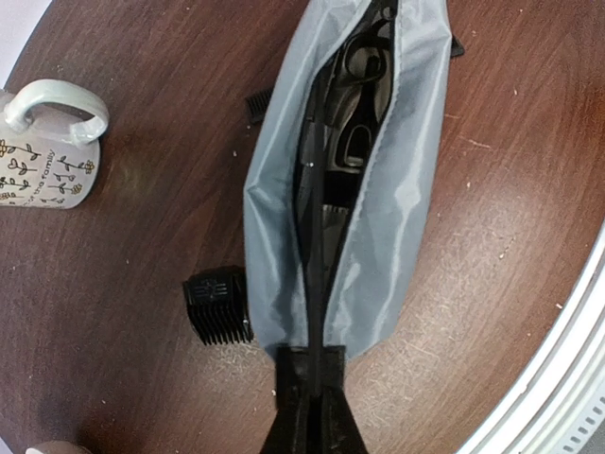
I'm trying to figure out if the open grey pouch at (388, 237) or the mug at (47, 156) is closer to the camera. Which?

The open grey pouch

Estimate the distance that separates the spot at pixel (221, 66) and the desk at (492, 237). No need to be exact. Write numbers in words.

Twenty-four centimetres

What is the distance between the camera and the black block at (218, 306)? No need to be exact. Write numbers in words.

Twenty-one centimetres

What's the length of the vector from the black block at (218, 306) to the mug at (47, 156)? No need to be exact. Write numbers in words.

Eighteen centimetres

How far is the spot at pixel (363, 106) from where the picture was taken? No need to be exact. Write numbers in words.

Thirteen centimetres

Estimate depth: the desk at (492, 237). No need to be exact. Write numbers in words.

Twenty centimetres

